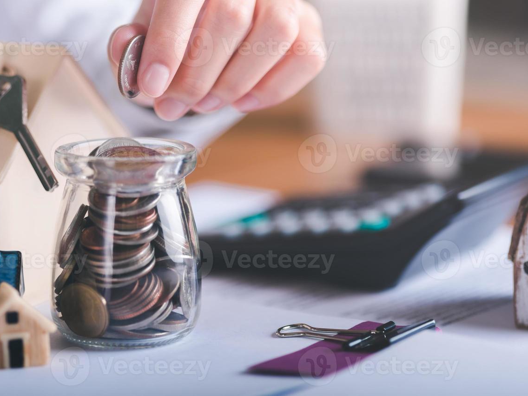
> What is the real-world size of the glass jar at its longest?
80 millimeters
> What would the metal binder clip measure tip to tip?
64 millimeters
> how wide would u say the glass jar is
54 millimeters
